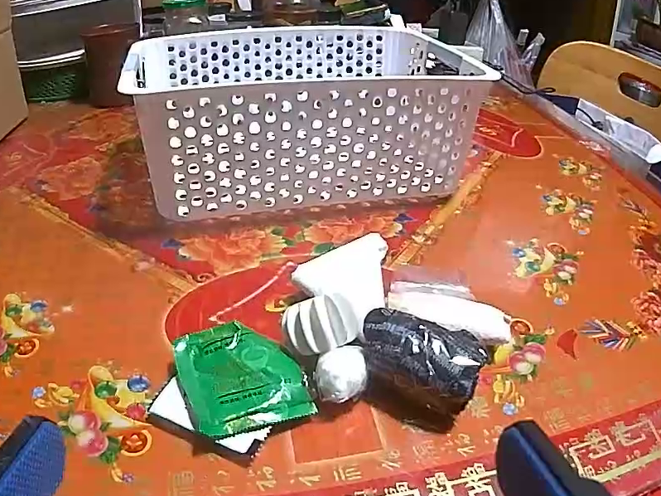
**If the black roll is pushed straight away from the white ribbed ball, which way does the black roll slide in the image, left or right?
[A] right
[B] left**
[A] right

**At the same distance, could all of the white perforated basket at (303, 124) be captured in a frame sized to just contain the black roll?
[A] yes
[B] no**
[B] no

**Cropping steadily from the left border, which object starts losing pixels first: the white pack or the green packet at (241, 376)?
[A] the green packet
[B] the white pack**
[A] the green packet

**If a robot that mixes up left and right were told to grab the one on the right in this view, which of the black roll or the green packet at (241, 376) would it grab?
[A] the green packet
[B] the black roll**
[A] the green packet

